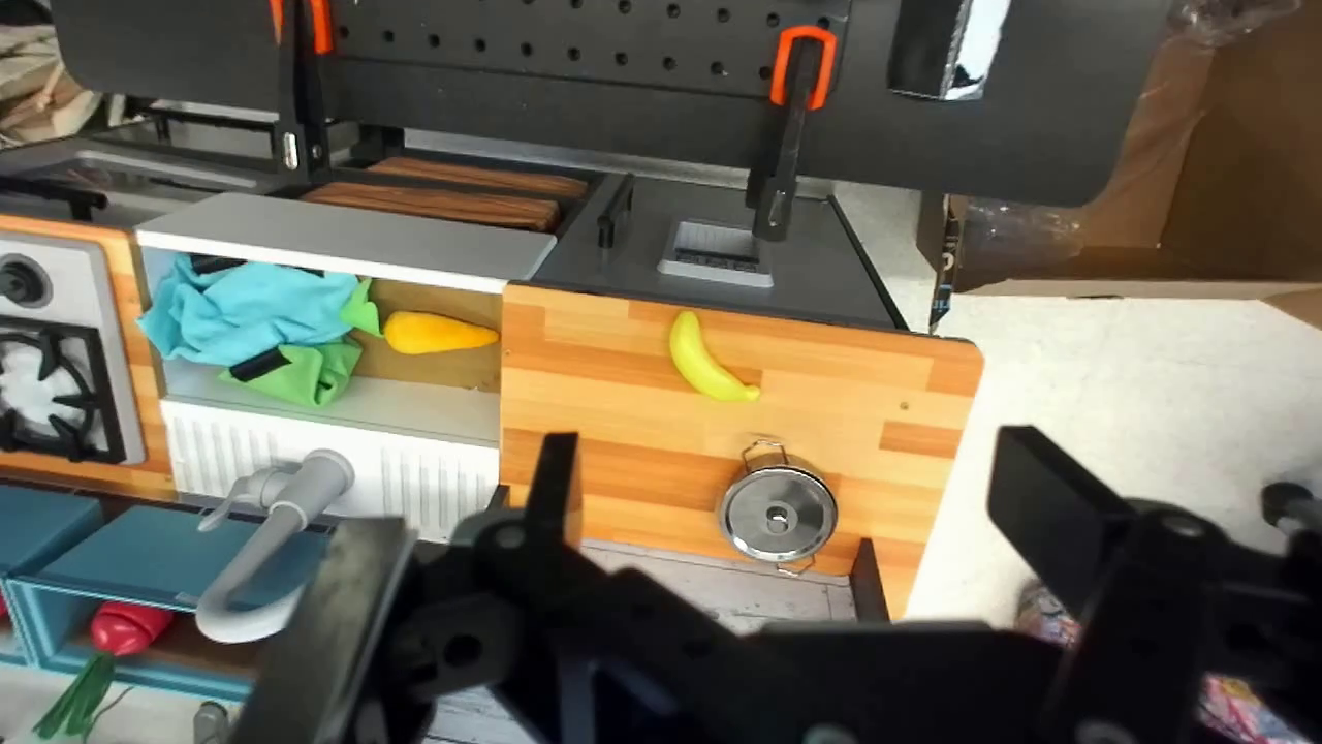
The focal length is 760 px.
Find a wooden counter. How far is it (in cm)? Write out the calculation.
Pixel: (599, 403)
Edges: (500, 413), (946, 482)
Apparent size = √((946 - 500)² + (482 - 413)²) = 451 px
True size ≈ 39.5 cm
Distance = focal length · true size / apparent size = 760 · 39.5 / 451 = 66.6 cm
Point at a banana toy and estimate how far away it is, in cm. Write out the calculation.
Pixel: (702, 368)
Edges: (671, 324), (738, 402)
Apparent size = √((738 - 671)² + (402 - 324)²) = 103 px
True size ≈ 8.3 cm
Distance = focal length · true size / apparent size = 760 · 8.3 / 103 = 61.2 cm
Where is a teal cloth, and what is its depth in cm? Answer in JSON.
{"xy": [262, 305], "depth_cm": 71.2}
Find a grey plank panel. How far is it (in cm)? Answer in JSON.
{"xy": [712, 589], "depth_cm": 68.5}
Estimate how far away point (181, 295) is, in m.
0.709
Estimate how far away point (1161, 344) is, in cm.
121.2
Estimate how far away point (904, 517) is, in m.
0.673
